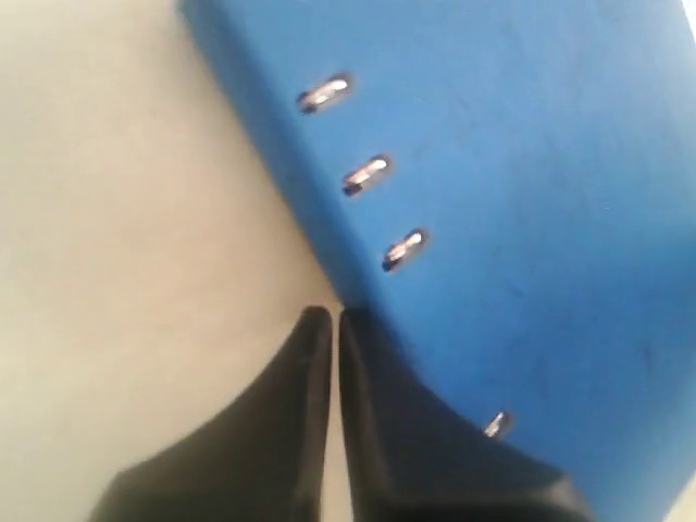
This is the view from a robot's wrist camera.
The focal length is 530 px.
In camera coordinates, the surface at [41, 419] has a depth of 12 centimetres.
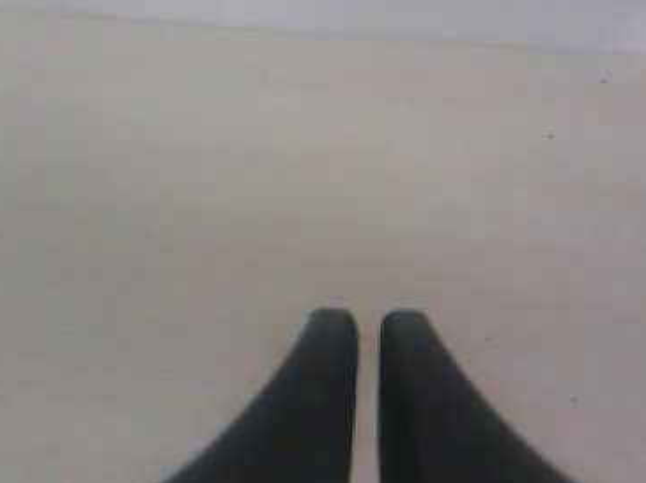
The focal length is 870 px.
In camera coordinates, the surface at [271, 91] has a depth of 63 centimetres.
